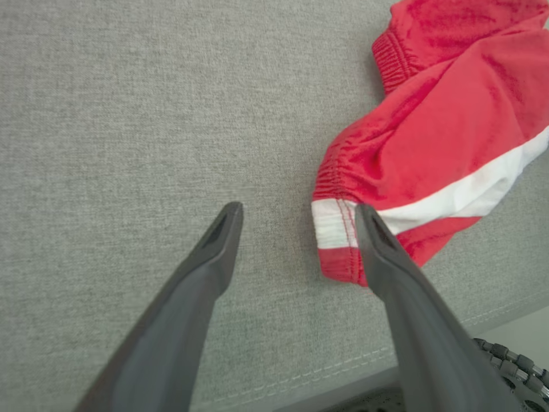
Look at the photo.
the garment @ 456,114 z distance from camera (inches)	5.6
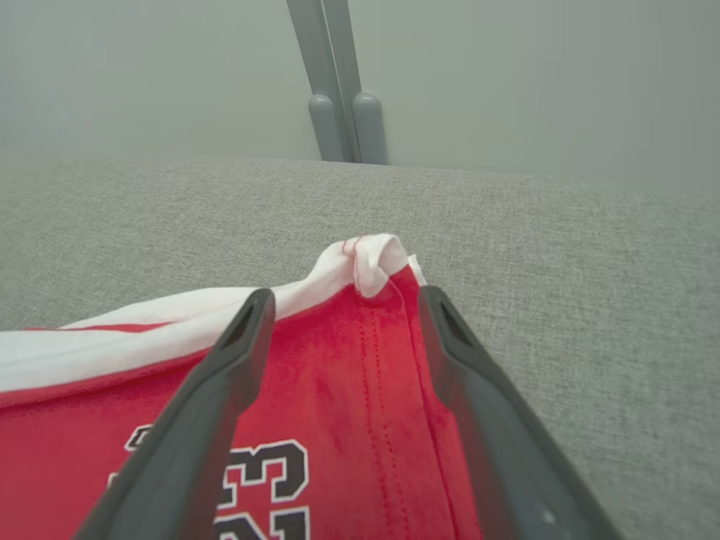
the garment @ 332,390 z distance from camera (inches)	5.0
